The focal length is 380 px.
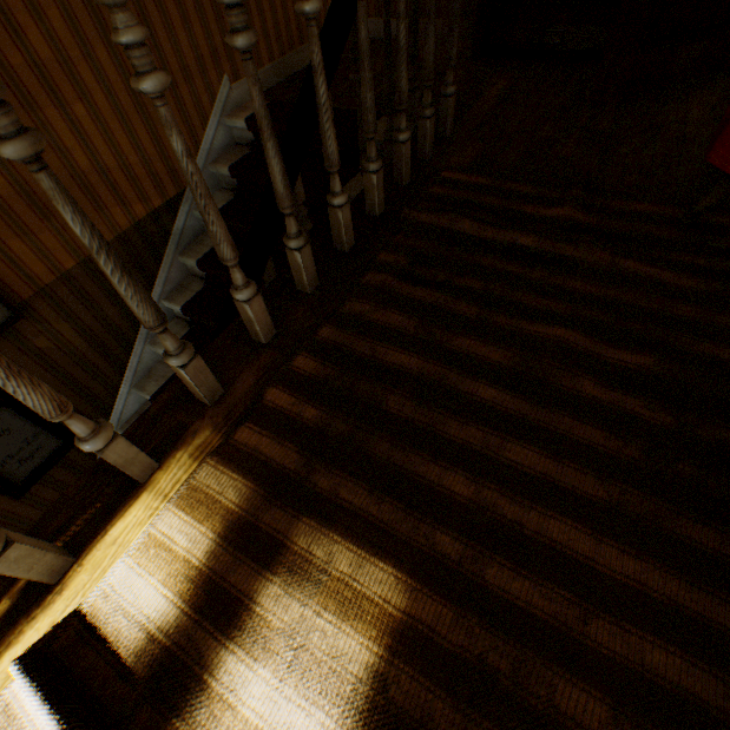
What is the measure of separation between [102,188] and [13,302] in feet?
3.10

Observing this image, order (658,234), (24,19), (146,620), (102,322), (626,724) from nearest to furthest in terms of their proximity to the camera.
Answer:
(626,724) < (146,620) < (658,234) < (24,19) < (102,322)

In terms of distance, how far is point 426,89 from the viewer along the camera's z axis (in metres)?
2.17

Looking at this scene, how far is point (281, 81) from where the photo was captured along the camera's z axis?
361 centimetres

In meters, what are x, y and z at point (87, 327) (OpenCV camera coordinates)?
(-2.08, -0.28, 2.81)

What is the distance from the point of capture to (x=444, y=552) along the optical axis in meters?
1.05

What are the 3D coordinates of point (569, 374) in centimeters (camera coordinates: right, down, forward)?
(73, 4, 135)

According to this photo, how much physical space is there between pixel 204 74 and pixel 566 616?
3.92 meters

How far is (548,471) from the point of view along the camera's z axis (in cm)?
116

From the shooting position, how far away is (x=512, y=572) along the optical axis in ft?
3.30

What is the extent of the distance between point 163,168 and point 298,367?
2.46 metres

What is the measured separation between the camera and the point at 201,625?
0.99 metres

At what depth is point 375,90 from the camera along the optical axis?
10.7 ft

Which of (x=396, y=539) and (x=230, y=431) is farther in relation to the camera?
(x=230, y=431)

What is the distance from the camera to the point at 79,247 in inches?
102

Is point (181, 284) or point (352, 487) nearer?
point (352, 487)

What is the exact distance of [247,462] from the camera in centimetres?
126

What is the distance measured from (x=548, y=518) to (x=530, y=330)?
69 centimetres

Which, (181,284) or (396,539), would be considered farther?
(181,284)

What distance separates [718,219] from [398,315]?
162cm

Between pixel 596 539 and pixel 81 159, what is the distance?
3351mm

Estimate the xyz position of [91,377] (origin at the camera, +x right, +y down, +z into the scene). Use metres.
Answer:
(-2.17, 0.11, 2.97)

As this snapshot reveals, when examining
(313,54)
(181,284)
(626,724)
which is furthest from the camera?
(181,284)
